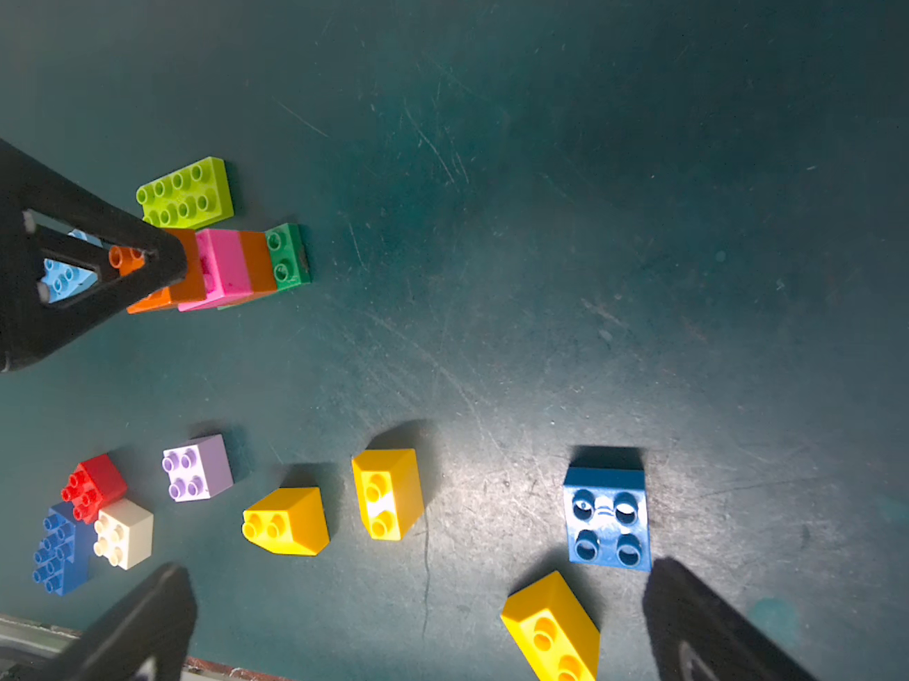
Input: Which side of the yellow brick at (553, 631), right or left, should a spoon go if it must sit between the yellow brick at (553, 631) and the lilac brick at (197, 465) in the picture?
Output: left
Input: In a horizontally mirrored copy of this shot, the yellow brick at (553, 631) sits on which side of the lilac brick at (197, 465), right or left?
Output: left
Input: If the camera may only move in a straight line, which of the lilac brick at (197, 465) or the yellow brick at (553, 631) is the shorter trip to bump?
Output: the yellow brick
